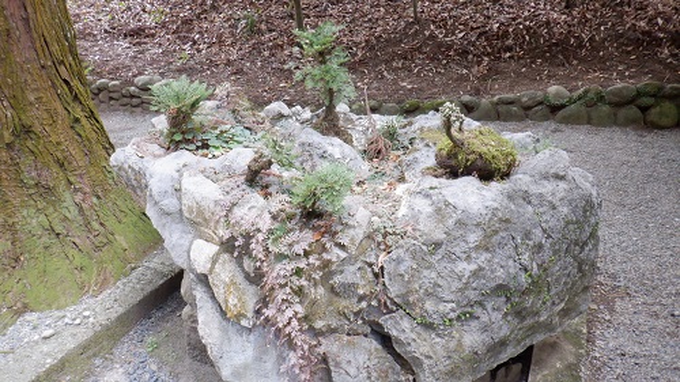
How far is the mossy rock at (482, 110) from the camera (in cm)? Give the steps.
Edge pixels: (467, 115), (498, 115)
Actual span ≈ 40.6 cm
Span in the image = 498 − 467 = 31 px
Focal length ≈ 550 px
Depth = focal length × actual span ÷ span in the image = 550 × 40.6 ÷ 31 = 720.3 cm
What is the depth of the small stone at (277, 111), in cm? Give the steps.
Edge pixels: (262, 113), (288, 107)
Actual span ≈ 21.0 cm
Span in the image = √((288 − 262)² + (113 − 107)²) = 27 px
Depth = focal length × actual span ÷ span in the image = 550 × 21.0 ÷ 27 = 427.8 cm
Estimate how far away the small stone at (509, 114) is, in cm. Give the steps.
Edge pixels: (498, 113), (525, 113)
Actual span ≈ 35.8 cm
Span in the image = 525 − 498 = 27 px
Depth = focal length × actual span ÷ span in the image = 550 × 35.8 ÷ 27 = 729.3 cm
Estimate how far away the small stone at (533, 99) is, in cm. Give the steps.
Edge pixels: (519, 99), (544, 99)
Actual span ≈ 32.3 cm
Span in the image = 544 − 519 = 25 px
Depth = focal length × actual span ÷ span in the image = 550 × 32.3 ÷ 25 = 710.6 cm
